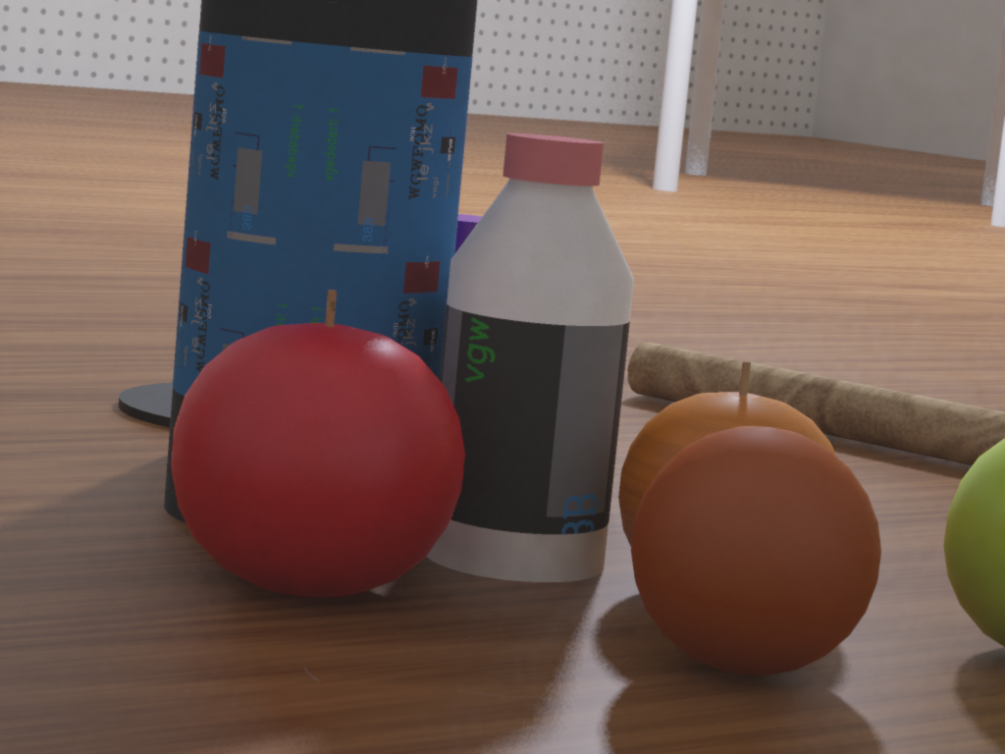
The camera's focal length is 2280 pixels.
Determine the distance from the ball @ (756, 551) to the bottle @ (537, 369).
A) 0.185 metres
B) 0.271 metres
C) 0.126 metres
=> C)
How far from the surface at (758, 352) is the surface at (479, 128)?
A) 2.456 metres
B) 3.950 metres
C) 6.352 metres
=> A)
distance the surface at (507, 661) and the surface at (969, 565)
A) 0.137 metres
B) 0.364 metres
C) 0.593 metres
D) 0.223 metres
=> A)
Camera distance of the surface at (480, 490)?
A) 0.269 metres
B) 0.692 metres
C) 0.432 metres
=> B)
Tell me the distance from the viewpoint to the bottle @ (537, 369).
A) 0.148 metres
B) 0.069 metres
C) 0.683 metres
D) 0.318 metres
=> C)
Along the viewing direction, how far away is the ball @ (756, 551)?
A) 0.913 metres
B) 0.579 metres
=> B)
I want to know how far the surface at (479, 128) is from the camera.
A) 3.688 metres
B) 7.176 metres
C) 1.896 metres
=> A)
